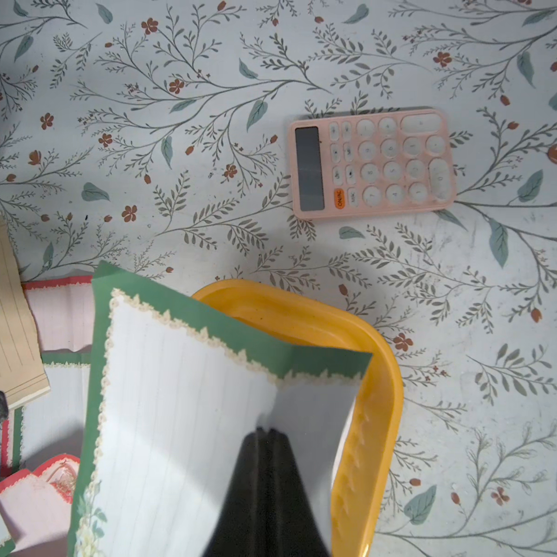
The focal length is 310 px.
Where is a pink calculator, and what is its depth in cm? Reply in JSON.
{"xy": [371, 163], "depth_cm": 27.6}
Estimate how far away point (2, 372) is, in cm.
29.4
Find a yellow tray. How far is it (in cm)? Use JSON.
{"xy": [380, 404], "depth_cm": 21.8}
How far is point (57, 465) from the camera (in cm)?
26.1
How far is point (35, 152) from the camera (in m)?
0.331
